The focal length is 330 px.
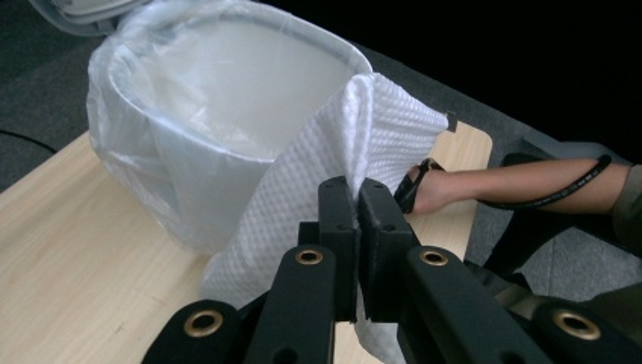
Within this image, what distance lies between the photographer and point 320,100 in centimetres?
36.1

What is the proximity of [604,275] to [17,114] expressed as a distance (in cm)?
246.0

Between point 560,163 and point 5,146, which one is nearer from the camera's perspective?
point 560,163

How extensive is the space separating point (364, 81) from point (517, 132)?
1.816 m

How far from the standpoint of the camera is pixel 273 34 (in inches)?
13.78

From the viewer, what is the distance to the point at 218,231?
279mm

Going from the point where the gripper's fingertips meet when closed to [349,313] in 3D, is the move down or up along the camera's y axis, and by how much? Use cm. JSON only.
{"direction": "down", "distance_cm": 2.6}

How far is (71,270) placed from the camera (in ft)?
1.298

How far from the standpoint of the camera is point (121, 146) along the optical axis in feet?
0.839

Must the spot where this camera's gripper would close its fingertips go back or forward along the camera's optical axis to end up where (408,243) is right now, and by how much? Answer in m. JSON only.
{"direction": "back", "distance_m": 0.036}

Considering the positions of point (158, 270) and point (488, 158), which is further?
point (488, 158)

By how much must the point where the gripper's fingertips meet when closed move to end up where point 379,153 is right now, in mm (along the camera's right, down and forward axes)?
(18, -21, 44)

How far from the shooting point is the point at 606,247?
1358mm

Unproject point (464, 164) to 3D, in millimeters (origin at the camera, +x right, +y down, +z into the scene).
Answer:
(253, -31, 580)

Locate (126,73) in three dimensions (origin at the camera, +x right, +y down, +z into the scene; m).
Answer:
(-0.158, -0.088, 0.264)

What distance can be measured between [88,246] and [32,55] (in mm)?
1708

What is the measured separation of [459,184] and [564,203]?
149 millimetres

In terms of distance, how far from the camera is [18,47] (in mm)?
1570

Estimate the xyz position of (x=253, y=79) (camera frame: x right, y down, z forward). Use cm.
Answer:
(-7.8, -11.9, 37.9)

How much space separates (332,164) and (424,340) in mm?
79

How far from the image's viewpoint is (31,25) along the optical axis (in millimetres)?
1670

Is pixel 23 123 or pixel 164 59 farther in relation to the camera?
pixel 23 123

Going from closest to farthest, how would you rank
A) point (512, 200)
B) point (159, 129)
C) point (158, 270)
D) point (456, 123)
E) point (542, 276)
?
1. point (159, 129)
2. point (158, 270)
3. point (512, 200)
4. point (456, 123)
5. point (542, 276)

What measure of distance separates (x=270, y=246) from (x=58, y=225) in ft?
1.353

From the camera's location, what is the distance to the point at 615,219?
1.487 feet

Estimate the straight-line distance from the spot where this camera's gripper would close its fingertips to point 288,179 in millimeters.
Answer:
46

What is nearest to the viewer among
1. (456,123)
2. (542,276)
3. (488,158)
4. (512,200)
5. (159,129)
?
(159,129)
